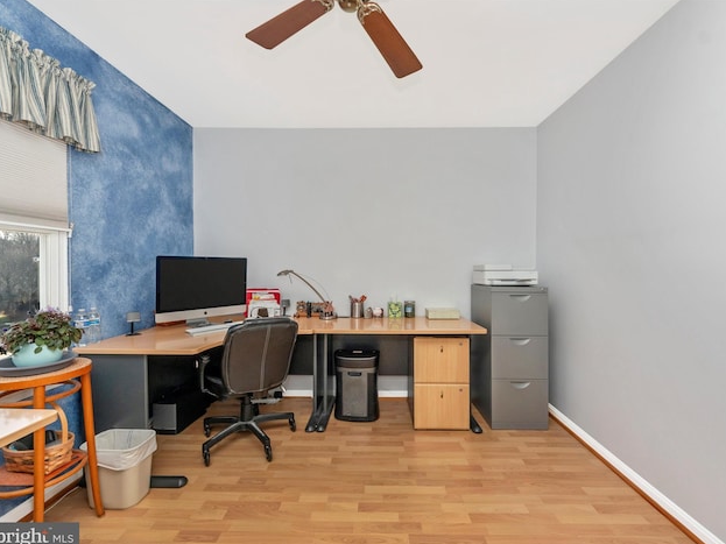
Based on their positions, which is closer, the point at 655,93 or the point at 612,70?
the point at 655,93

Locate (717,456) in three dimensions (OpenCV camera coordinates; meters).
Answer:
(1.57, 0.82, 1.54)

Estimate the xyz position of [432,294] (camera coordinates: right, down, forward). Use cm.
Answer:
(67, 21, 330)

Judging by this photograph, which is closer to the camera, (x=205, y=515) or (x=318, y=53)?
(x=205, y=515)

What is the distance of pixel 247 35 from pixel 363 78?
3.56 ft

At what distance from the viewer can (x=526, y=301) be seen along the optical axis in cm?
268

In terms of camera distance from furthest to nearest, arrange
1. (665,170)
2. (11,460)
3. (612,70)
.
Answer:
(612,70) > (665,170) > (11,460)

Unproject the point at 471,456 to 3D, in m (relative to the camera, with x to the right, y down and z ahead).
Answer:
(0.72, 1.23, 2.31)

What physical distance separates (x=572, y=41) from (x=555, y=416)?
2.71 m

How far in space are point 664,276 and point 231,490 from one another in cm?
264

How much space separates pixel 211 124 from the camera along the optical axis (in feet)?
10.7

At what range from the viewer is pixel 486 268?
292cm

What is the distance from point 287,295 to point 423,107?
2.07m

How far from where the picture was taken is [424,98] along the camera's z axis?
107 inches

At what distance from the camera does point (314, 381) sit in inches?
108

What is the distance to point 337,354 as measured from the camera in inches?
114

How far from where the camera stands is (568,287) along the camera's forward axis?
2.74 m

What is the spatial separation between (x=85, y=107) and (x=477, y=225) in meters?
3.07

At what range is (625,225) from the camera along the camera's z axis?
2121mm

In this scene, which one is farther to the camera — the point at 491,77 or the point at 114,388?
the point at 491,77

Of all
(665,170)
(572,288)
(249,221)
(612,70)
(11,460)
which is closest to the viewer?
(11,460)

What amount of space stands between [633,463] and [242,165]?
372 cm

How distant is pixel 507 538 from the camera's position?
1617 mm
